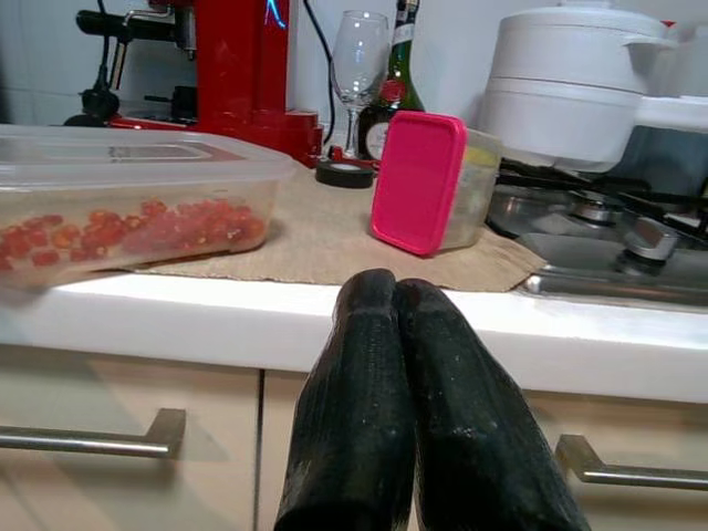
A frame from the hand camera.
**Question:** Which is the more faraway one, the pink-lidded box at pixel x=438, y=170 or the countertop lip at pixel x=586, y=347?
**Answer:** The pink-lidded box.

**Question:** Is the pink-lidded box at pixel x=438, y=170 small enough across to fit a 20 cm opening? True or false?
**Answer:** True.

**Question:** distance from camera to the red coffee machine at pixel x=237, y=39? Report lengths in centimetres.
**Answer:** Approximately 50.9 cm.

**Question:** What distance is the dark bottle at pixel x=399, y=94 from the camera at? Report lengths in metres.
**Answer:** Approximately 0.622 m.

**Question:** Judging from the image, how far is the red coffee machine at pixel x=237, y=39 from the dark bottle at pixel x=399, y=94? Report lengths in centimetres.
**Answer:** Approximately 22.9 cm.

